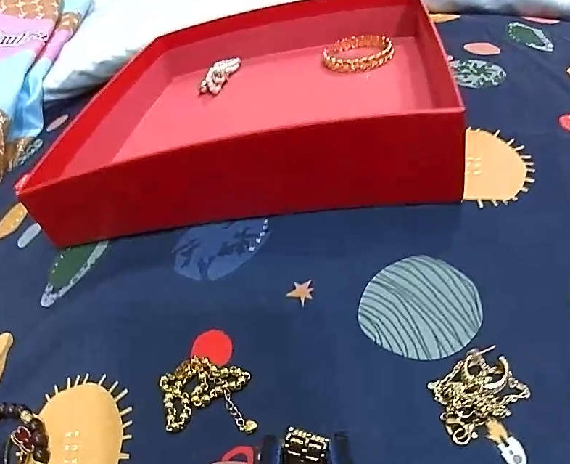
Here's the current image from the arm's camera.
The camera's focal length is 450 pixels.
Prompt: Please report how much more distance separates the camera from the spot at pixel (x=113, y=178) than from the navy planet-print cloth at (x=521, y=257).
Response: 44 mm

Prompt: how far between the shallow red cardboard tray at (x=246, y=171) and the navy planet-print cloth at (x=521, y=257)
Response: 127 mm

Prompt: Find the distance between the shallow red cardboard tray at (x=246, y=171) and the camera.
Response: 205 mm

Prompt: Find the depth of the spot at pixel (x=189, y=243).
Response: 228 mm

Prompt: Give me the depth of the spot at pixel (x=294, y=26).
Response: 377 mm

